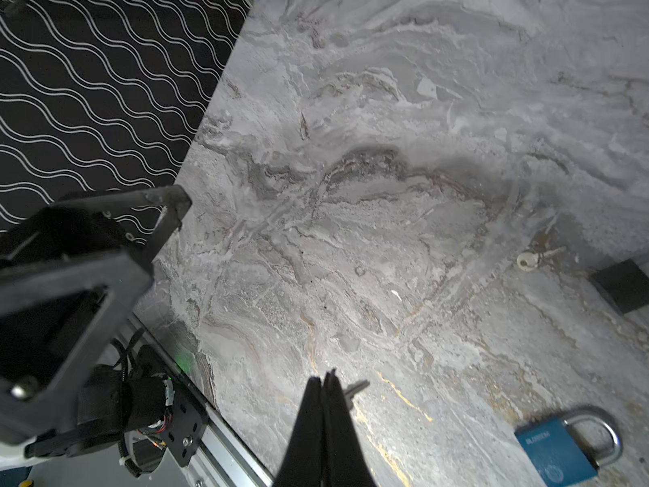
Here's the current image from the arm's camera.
[request] How far from the camera would you say pixel [394, 243] is? Use millimeters.
[reply] It's about 319 mm away.
[request] Check whether the distance from the camera to pixel [592, 145] exceeds 200 mm.
[reply] Yes.
[request] Pixel [304, 195] further away than pixel [511, 374]?
[reply] Yes.
[request] Give me the depth of pixel [490, 233]. Use millimeters.
[reply] Looks like 274 mm.
[request] Camera distance of pixel [569, 144]? Use millimeters.
[reply] Its depth is about 258 mm.
[request] Depth of pixel [500, 471] from the viewer? Use millimeters.
[reply] 232 mm or so.
